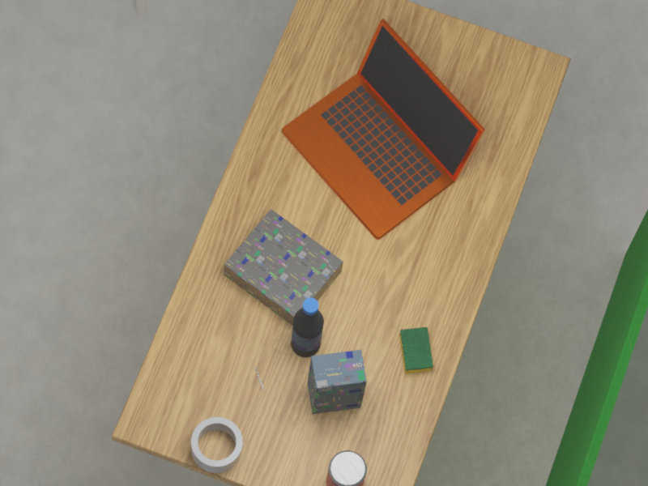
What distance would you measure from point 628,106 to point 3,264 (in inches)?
65.04

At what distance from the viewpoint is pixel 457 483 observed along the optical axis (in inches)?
208.30

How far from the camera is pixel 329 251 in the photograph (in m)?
4.444

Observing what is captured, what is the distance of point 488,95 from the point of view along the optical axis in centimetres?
465.5

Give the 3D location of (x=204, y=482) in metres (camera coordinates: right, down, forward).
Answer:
(-0.286, 0.574, 5.260)

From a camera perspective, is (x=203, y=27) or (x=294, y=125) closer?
(x=294, y=125)

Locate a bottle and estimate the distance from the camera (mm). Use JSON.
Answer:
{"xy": [307, 329], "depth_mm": 4280}

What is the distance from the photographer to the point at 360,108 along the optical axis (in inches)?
181.75

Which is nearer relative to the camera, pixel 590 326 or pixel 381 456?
pixel 381 456

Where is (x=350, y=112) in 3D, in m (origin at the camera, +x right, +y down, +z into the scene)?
(0.055, -0.273, 4.611)

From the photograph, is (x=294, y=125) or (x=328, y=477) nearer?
(x=328, y=477)

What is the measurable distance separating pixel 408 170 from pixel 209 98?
3.867ft

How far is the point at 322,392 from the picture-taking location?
13.945 ft

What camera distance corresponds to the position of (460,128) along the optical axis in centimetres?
445.8

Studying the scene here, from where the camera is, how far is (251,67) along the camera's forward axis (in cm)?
566.5

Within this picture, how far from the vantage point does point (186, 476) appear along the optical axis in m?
5.263

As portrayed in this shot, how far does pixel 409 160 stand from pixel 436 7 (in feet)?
4.149

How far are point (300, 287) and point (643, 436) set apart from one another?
4.304 feet
